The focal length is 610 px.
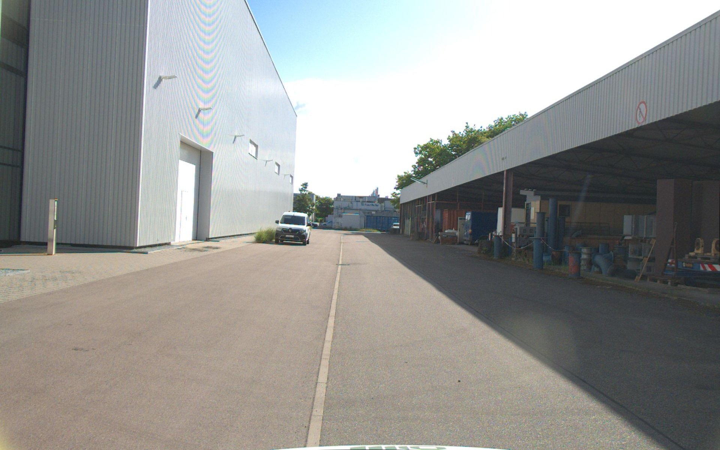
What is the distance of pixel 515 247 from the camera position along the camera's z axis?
85.1 ft

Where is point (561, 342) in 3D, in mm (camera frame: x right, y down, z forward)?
(2534, 1498, 7850)

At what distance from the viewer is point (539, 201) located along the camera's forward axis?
96.5ft

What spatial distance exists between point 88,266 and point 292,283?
509 centimetres

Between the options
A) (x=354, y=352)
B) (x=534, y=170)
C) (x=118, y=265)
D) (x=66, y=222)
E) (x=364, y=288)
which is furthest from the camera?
(x=534, y=170)

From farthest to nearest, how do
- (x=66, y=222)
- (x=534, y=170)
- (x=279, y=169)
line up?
(x=279, y=169) → (x=534, y=170) → (x=66, y=222)

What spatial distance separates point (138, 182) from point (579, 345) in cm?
1654

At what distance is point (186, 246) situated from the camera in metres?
24.8

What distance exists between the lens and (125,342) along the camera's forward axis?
6931mm

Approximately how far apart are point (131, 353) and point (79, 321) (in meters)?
1.93

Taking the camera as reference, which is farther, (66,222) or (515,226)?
(515,226)

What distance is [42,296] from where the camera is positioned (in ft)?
31.5

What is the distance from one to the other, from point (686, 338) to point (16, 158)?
20200 millimetres

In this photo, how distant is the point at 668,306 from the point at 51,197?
60.5 ft

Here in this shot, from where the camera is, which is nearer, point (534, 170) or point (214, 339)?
point (214, 339)

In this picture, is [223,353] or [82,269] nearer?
[223,353]

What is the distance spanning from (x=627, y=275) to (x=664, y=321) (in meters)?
7.55

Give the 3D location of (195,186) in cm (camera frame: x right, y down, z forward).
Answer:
(-855, -169, 3045)

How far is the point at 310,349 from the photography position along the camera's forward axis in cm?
717

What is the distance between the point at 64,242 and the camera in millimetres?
20266

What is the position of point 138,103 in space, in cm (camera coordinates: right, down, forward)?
(-762, -378, 2034)

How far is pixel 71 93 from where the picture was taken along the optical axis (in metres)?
20.1

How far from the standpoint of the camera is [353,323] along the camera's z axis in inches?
366
